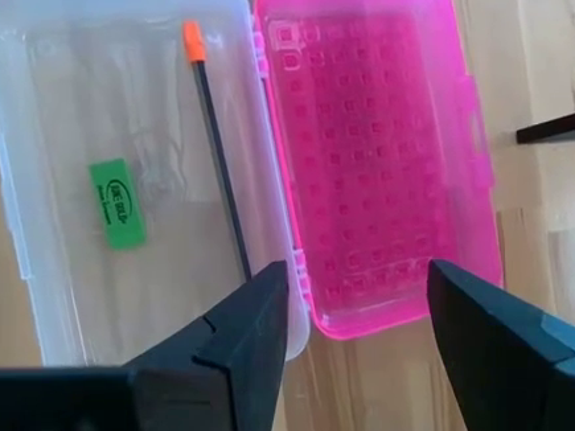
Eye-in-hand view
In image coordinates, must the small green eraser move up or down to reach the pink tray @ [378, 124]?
up

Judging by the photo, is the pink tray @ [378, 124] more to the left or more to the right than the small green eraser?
right

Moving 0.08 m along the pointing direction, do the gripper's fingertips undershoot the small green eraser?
yes

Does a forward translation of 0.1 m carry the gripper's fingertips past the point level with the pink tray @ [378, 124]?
no

